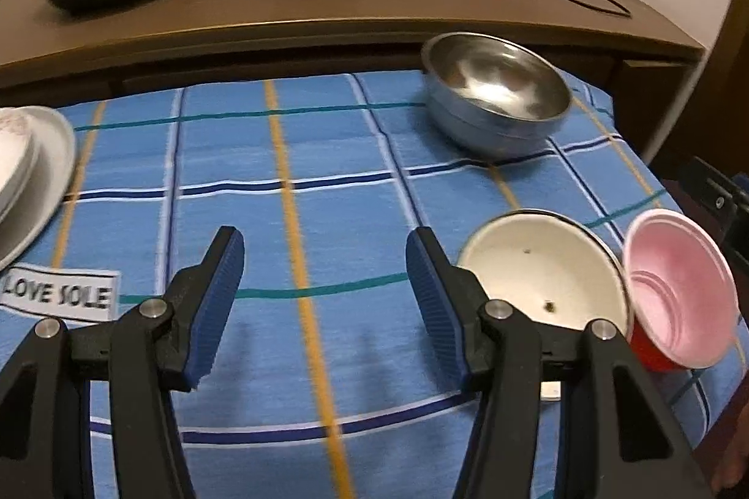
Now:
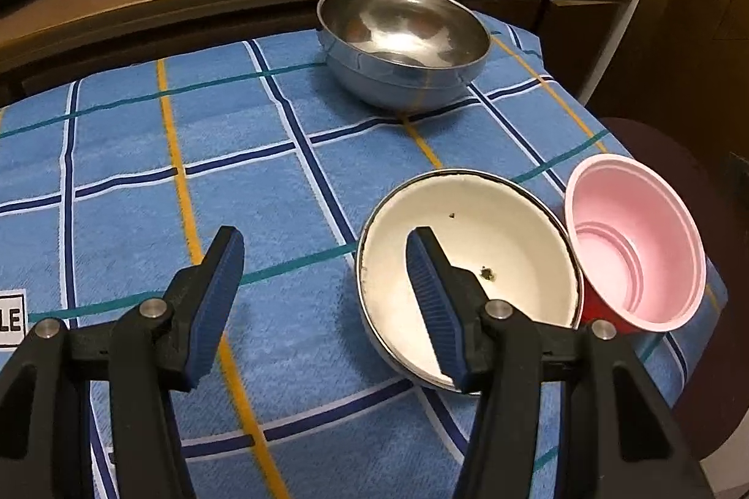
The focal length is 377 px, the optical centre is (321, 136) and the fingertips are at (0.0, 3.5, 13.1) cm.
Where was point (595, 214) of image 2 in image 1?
[647, 265]
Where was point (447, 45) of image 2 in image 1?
[532, 99]
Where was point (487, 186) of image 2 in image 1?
[560, 227]
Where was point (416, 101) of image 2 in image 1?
[501, 147]
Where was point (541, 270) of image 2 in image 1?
[597, 305]
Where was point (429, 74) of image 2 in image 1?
[515, 124]
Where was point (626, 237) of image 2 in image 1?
[671, 287]
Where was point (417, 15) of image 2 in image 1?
[509, 68]
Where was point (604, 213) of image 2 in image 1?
[655, 264]
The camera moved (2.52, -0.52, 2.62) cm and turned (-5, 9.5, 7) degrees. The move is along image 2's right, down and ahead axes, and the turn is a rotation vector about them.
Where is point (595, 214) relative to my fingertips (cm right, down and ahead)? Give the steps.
Match in image 1: (647, 265)
Lens distortion: too large to triangulate
Depth by eye ≈ 19.6 cm
Right of the camera ≈ 18.0 cm
Down from the camera ≈ 5.1 cm
Offset = (right, down, depth) - fingertips = (18.0, 5.1, 19.6) - (0.0, 3.5, 13.1) = (18.0, 1.6, 6.5) cm
Between the fingers? no
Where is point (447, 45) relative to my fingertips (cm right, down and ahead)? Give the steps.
Match in image 1: (532, 99)
Lens distortion: too large to triangulate
Depth by eye ≈ 27.8 cm
Right of the camera ≈ 9.9 cm
Down from the camera ≈ -7.2 cm
Offset = (right, down, depth) - fingertips = (9.9, -7.2, 27.8) - (0.0, 3.5, 13.1) = (9.9, -10.7, 14.7) cm
Between the fingers? no
